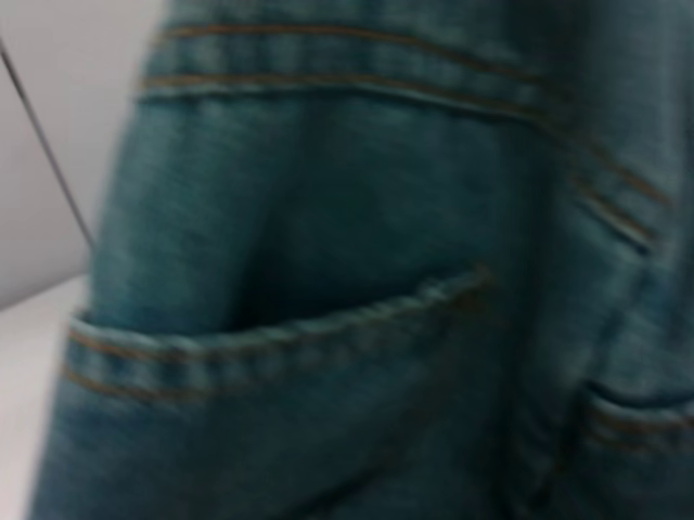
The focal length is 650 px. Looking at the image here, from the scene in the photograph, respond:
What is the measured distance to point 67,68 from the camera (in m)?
0.64

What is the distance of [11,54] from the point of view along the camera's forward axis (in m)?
0.60

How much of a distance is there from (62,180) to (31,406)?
297mm

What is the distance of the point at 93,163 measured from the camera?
0.68 m

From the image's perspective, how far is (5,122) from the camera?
61.5 centimetres

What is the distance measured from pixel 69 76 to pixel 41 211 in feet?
0.45

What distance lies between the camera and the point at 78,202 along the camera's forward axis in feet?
2.23

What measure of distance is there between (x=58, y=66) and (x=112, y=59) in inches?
2.07

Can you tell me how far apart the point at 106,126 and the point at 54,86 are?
61 millimetres

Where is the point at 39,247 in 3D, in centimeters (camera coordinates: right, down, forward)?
(-31.6, -1.4, 66.7)

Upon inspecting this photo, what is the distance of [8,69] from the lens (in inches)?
23.72

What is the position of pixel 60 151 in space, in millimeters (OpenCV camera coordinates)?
(-290, -109, 653)

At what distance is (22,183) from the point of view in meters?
0.64

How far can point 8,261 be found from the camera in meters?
0.65

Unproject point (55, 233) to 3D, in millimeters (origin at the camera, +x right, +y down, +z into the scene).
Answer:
(-303, -29, 673)

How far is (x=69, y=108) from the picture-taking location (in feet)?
2.12
